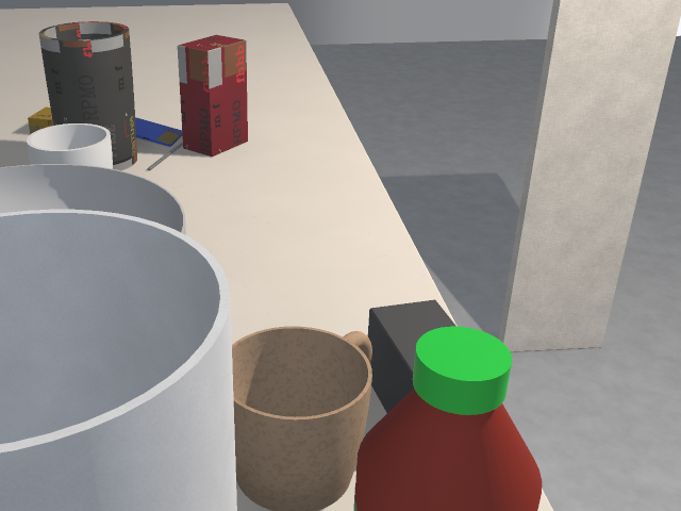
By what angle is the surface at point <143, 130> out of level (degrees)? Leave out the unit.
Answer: 11
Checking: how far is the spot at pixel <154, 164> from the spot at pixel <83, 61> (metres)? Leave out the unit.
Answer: 0.130
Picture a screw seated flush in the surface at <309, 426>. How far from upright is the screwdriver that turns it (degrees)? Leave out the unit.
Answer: 89
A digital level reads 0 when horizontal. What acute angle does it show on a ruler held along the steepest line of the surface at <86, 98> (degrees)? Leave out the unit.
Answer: 89
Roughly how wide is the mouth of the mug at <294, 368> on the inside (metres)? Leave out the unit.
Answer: 0.074
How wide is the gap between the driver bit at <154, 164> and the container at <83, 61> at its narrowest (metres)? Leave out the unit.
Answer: 0.021
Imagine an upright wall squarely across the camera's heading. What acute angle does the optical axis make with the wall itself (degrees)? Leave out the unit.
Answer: 62
